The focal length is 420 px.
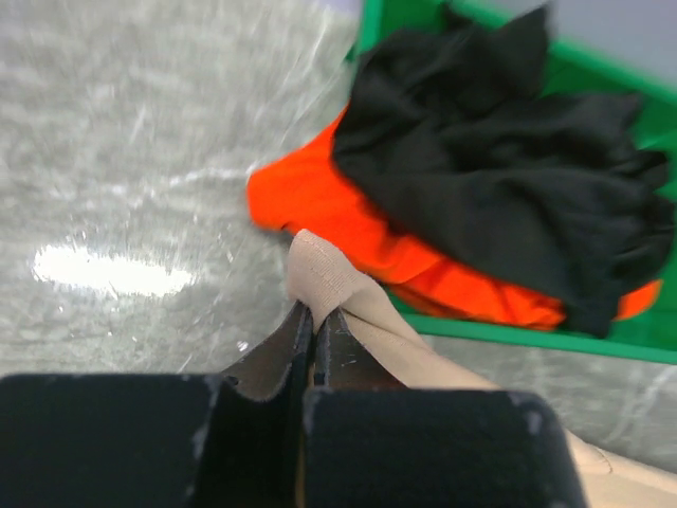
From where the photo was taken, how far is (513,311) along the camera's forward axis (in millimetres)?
284

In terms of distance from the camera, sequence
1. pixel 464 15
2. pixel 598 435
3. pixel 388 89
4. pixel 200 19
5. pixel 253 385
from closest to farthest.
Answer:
pixel 253 385
pixel 388 89
pixel 464 15
pixel 200 19
pixel 598 435

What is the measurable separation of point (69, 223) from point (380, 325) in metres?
0.213

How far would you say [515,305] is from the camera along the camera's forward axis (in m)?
0.283

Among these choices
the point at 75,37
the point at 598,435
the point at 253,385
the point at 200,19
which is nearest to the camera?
the point at 253,385

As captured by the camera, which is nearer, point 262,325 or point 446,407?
point 446,407

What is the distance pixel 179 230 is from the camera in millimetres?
279

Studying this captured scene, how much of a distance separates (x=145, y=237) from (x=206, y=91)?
112mm

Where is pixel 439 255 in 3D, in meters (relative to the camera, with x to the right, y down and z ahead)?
(0.068, -0.001, 0.275)

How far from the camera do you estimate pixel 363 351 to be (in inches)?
3.70

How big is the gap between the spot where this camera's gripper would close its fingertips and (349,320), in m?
0.013

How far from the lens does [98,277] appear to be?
0.854 ft

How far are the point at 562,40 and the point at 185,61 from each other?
0.960 ft

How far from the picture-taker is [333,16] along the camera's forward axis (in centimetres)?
33.1

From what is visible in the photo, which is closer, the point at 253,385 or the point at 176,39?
the point at 253,385

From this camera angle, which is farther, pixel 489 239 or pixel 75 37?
pixel 75 37

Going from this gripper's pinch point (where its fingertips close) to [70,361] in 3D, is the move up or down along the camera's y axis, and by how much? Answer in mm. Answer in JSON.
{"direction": "down", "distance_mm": 46}

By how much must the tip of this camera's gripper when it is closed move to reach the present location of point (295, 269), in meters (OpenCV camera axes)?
(-0.009, -0.013, 0.001)

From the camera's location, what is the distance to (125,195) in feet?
0.885

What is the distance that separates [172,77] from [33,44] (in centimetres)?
8.3

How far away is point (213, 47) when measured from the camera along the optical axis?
0.297 m

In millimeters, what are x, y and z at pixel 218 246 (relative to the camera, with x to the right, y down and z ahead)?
(-82, -7, 287)

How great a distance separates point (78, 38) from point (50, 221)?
123mm

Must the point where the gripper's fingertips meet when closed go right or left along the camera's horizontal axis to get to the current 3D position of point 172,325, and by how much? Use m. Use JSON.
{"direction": "left", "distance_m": 0.102}

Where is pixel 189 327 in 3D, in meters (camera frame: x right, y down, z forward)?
(-0.098, 0.047, 0.276)

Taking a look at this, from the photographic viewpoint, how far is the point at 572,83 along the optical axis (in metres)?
0.353

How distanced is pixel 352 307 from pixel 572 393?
329 millimetres
